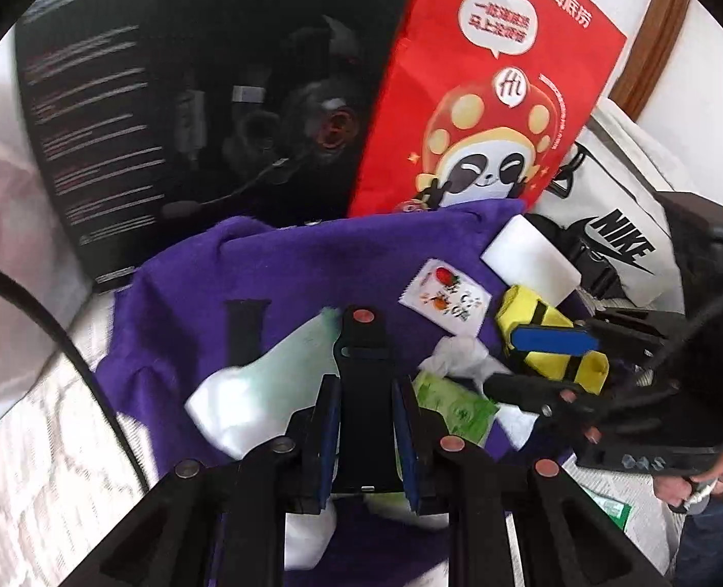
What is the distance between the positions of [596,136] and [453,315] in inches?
10.64

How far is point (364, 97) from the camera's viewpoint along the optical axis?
0.163 m

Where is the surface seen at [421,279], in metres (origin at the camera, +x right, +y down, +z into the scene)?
(0.047, -0.011, 0.242)

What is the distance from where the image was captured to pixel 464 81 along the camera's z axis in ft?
0.556

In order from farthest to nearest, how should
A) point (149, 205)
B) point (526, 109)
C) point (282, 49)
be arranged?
point (526, 109) → point (149, 205) → point (282, 49)

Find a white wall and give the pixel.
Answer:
(718, 118)

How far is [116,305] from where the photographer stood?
177 millimetres

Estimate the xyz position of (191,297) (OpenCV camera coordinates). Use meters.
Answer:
(-0.106, 0.002, 0.177)

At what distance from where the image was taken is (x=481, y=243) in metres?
0.276

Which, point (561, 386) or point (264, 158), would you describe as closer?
point (561, 386)

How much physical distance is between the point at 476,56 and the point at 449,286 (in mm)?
176

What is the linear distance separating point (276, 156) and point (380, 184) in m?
0.083

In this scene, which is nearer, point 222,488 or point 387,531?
point 222,488

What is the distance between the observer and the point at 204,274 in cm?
17.7

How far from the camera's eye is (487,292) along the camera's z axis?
256 mm

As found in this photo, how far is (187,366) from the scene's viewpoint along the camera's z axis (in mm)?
160

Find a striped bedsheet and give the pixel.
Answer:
(28, 466)

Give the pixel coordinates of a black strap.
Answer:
(363,410)

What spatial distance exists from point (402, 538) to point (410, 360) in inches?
4.47

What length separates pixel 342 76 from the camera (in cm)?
14.6
